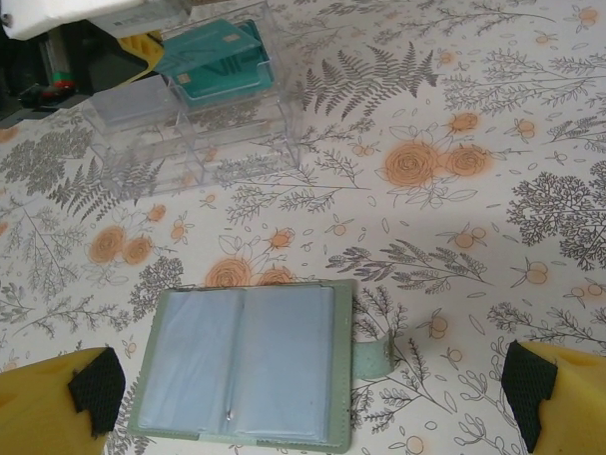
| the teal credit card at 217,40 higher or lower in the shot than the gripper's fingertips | higher |
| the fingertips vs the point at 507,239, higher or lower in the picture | lower |
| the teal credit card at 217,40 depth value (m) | 0.30 |
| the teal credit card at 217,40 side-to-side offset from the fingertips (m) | 0.07 to the left |
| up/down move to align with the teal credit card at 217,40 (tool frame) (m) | 0.07 up |
